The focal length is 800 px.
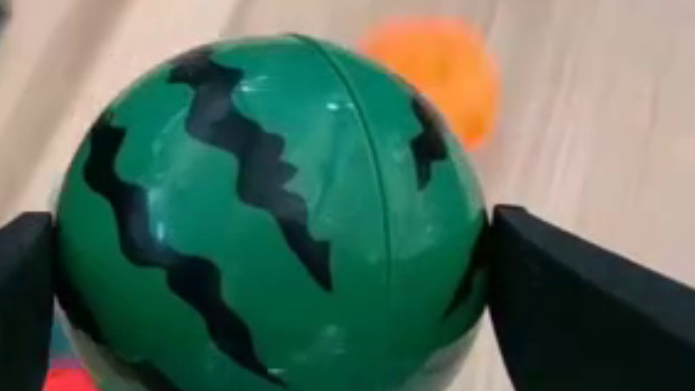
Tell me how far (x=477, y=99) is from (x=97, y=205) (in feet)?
0.665

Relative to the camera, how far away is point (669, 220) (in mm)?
309

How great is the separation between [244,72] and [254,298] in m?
0.028

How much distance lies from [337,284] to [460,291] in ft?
0.058

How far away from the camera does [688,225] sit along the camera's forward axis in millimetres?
310

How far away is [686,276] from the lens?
0.990 ft

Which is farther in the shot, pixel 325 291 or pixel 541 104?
pixel 541 104

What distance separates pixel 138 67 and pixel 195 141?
0.741 feet

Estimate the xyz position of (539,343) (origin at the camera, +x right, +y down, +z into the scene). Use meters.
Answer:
(0.021, 0.016, 0.097)

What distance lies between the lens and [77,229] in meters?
0.093

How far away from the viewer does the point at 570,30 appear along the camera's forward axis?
33.7 cm

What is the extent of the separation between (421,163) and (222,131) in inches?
0.94

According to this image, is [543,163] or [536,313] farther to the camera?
[543,163]

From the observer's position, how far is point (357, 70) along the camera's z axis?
102mm

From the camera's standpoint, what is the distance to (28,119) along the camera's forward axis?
0.945 feet

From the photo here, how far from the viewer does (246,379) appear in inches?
3.54

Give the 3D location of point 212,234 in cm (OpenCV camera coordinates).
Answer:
(-1.5, 0.4, 8.8)

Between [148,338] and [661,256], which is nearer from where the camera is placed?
[148,338]

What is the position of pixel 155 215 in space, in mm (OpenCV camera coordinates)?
(-22, 2, 89)

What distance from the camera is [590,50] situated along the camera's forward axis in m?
0.334
